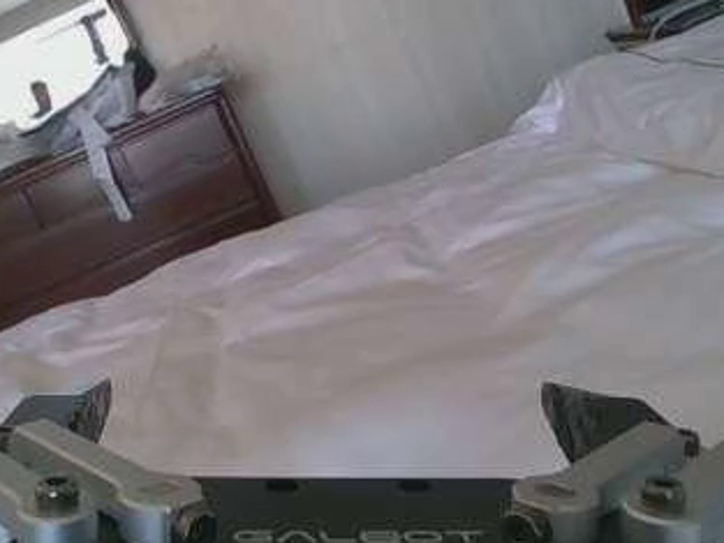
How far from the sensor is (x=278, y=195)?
3.62 m

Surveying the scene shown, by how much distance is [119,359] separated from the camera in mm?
1192

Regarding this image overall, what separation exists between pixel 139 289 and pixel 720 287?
3.700ft

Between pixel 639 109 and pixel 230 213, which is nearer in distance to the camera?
pixel 639 109

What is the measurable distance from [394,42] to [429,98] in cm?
26.1

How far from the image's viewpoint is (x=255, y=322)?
1.11 m

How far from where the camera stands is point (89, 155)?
2.98 metres

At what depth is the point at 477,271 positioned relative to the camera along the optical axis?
3.187ft

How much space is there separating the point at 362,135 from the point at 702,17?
1.73 m

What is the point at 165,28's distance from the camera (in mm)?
3419

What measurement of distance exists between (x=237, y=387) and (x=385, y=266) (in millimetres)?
293

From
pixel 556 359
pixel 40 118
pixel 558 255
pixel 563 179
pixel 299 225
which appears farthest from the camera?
pixel 40 118

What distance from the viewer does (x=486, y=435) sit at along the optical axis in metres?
0.62

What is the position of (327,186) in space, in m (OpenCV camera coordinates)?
(-0.143, -0.348, 3.630)

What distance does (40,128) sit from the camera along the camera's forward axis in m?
3.04

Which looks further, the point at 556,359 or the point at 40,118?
the point at 40,118

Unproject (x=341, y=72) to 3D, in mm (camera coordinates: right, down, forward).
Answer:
(-84, -790, 3545)

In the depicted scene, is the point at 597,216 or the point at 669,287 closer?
the point at 669,287

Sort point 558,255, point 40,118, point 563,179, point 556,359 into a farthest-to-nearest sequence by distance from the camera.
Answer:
point 40,118, point 563,179, point 558,255, point 556,359

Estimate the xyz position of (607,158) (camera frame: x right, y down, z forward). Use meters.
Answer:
(0.313, -0.148, 1.186)

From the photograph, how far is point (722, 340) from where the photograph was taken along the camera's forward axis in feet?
2.03

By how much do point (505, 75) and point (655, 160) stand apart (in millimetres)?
2627

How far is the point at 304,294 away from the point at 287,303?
0.078 feet
